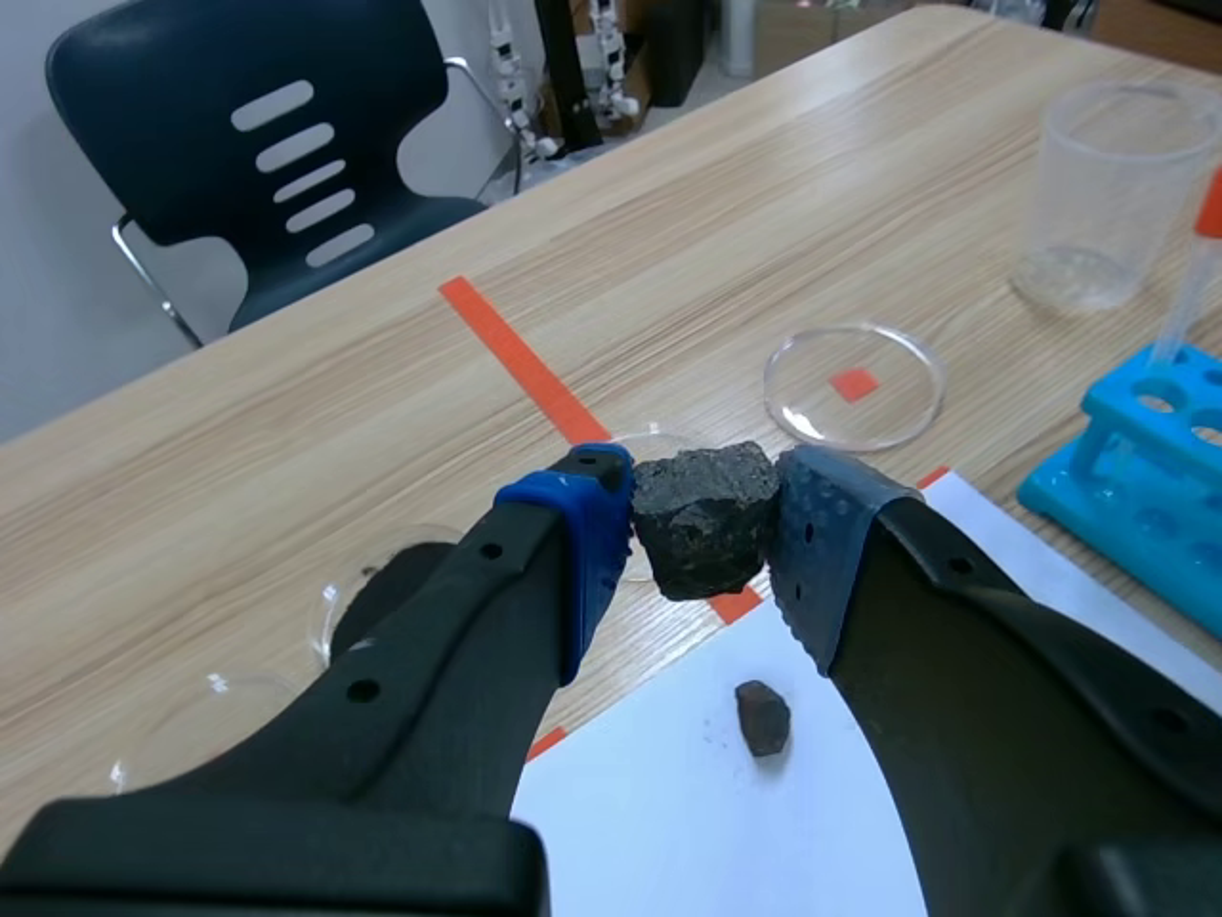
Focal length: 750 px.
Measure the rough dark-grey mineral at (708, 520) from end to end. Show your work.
Physical span ≈ 2.8 cm
Edge pixels: (699, 450), (718, 596)
Apparent span = √((718 - 699)² + (596 - 450)²) = 147 px
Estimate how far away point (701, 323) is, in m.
0.454
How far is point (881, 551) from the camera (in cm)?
10.5
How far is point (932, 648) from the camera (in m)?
0.094
